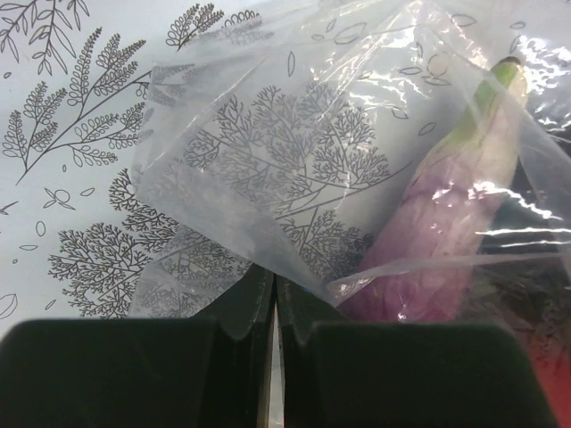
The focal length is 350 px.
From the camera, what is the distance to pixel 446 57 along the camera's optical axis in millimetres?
115

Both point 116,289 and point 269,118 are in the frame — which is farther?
point 116,289

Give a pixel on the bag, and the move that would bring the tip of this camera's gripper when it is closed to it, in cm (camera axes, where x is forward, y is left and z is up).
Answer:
(268, 177), offset (-1.5, 0.3, 3.3)

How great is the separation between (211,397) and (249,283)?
7.0 cm

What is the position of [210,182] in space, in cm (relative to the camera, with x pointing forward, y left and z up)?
(13.5, 2.6, 1.3)

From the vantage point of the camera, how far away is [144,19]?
11.0 cm

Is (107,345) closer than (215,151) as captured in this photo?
Yes

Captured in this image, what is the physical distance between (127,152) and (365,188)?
9.2 centimetres

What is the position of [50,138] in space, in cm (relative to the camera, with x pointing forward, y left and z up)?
(12.8, 8.4, 2.9)

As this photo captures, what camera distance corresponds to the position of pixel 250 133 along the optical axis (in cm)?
12.7

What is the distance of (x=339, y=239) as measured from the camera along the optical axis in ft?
0.48

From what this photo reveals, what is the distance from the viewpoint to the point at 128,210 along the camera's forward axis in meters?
0.14

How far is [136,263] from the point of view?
6.01 inches

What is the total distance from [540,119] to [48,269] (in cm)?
20.6

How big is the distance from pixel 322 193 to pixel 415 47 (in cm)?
5.9

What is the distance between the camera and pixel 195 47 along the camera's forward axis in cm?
11.4

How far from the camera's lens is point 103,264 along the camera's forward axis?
153mm

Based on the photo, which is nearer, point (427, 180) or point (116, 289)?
point (427, 180)

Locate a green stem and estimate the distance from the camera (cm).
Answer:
[484,100], 11.9 cm
